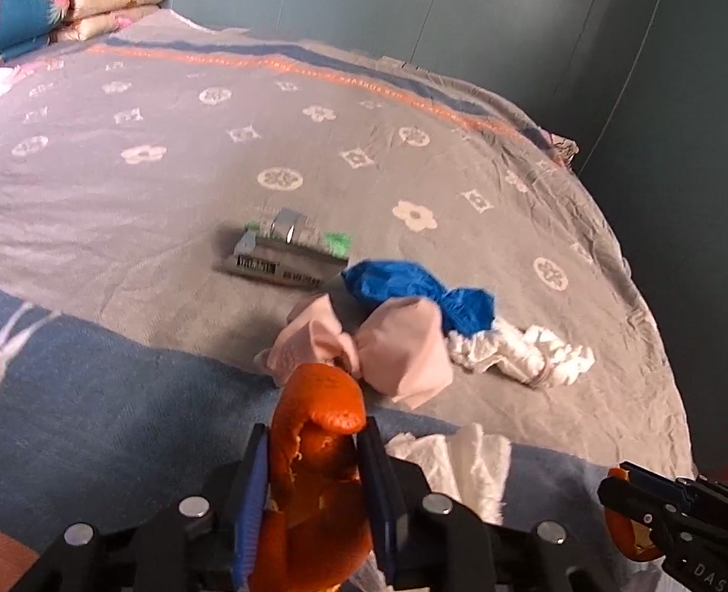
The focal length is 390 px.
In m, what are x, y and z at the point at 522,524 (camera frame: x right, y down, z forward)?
(0.089, 0.117, 0.166)

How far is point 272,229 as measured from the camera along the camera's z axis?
0.745 feet

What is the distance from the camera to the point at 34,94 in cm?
38.1

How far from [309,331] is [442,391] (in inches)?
4.12

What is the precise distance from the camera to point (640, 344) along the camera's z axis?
0.343m

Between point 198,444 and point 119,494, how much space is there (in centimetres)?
4.4

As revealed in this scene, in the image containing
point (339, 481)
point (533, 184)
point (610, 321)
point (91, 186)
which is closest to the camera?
point (339, 481)

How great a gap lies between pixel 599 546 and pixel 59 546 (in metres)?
0.262

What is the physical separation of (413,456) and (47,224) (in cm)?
30.1

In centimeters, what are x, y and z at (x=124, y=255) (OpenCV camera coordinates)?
(-16.1, -3.2, 22.3)

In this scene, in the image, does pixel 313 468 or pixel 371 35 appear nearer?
pixel 313 468

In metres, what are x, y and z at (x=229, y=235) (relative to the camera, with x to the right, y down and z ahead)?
(-0.098, -0.046, 0.271)

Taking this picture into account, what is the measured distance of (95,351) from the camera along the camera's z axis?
0.539ft

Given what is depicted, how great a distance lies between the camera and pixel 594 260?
448mm

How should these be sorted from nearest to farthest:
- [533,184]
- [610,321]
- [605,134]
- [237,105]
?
1. [610,321]
2. [237,105]
3. [533,184]
4. [605,134]

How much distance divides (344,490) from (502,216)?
1.321 ft

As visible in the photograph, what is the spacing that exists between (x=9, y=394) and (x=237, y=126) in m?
0.384

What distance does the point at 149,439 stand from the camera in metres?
0.143

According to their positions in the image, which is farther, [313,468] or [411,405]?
[411,405]

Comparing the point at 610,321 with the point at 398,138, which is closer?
the point at 610,321

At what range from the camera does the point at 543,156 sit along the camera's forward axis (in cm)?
61.2

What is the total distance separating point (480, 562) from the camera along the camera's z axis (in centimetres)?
5.6

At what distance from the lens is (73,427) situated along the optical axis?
0.129m
